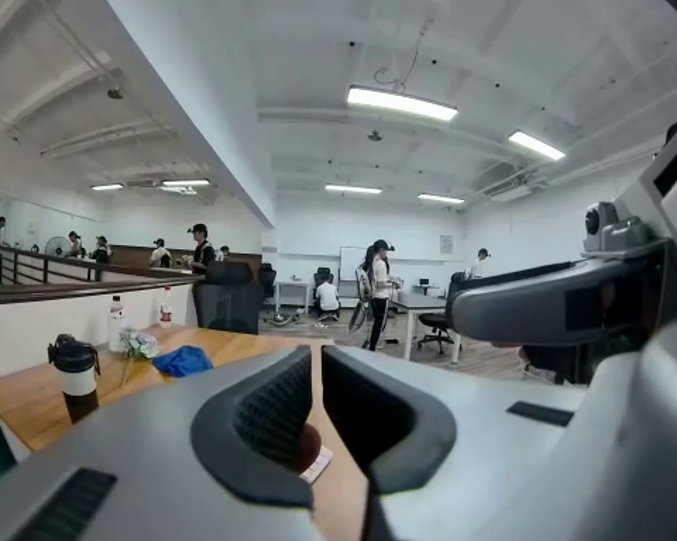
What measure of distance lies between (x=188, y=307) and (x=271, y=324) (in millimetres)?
2675

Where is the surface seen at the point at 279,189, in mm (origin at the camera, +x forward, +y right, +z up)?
(4881, -1436, 2015)

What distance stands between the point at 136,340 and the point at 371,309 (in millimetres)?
2461

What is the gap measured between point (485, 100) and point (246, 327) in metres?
4.121

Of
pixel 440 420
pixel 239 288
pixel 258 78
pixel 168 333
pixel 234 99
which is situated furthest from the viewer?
pixel 258 78

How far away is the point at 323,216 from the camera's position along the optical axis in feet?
17.055

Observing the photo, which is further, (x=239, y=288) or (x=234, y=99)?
(x=234, y=99)

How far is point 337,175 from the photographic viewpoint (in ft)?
14.803

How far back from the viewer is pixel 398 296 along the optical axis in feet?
9.514

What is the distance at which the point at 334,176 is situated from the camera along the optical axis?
14.921 ft

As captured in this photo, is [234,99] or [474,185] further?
[474,185]

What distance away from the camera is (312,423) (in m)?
0.481

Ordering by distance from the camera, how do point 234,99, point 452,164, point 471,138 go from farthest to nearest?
point 452,164, point 471,138, point 234,99

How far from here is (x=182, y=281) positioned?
1.196m

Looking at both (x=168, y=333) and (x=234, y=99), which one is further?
(x=234, y=99)

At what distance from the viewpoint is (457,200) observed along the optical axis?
471.3 cm

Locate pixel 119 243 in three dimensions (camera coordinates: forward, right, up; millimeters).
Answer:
(3829, -5687, 557)

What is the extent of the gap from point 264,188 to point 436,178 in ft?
13.053

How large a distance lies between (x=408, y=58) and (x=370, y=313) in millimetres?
3219

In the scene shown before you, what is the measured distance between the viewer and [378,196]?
17.380 feet

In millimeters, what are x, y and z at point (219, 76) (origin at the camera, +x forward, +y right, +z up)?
(1245, -1024, 1722)

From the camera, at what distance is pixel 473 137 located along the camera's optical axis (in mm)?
2989

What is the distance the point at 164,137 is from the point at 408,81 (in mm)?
4057
